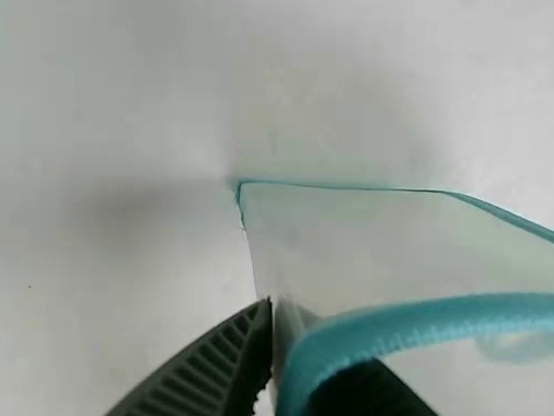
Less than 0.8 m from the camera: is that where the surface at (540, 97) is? Yep
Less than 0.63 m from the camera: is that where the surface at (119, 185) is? Yep
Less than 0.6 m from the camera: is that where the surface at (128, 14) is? Yep
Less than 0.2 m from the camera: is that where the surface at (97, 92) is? Nope
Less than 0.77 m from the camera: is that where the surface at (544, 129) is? Yep
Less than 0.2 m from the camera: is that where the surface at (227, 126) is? Nope
